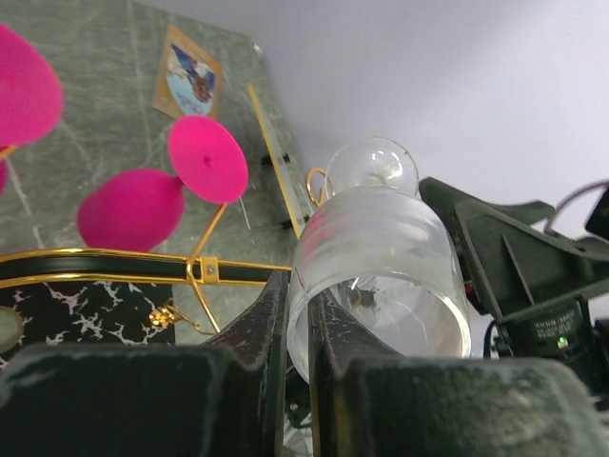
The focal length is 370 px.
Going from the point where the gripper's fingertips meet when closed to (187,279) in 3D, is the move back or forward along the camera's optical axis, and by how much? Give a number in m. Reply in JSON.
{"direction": "forward", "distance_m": 0.114}

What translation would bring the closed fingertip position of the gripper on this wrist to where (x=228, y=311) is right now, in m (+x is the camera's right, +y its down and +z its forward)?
(-0.126, 0.116, 0.475)

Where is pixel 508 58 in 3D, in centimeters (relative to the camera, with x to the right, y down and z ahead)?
(37.7, -31.7, 67.8)

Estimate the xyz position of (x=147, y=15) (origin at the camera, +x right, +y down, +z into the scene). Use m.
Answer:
(-0.293, -0.406, 0.695)

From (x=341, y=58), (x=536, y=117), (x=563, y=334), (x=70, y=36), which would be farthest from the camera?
(x=341, y=58)

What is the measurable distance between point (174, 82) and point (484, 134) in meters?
0.602

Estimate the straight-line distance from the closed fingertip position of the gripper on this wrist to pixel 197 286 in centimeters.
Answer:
14.1

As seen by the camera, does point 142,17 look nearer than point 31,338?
No

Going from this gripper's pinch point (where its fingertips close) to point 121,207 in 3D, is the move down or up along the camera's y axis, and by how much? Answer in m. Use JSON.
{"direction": "up", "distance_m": 0.040}

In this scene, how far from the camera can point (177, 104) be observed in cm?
67.6

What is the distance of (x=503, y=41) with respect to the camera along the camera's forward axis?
2.222 feet

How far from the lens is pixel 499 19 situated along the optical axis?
0.674m

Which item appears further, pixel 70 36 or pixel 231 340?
pixel 70 36

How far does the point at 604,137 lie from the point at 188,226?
71.8 centimetres

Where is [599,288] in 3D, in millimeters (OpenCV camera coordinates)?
(201, 39, 250)

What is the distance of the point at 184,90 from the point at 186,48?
0.110 m

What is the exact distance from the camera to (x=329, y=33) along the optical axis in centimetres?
86.3

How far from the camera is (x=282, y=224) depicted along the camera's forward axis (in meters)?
0.799

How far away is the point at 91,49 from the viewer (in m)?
0.582

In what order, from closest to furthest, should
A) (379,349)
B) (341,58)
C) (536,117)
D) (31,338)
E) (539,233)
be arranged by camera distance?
(379,349) < (539,233) < (31,338) < (536,117) < (341,58)

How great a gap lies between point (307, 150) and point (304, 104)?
0.380ft

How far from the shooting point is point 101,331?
450 millimetres

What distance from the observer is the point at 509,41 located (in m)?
0.672

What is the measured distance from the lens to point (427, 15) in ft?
2.425

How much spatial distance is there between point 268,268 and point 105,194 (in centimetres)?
16.5

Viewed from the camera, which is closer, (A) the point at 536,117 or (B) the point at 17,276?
(B) the point at 17,276

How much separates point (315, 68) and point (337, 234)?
85.9cm
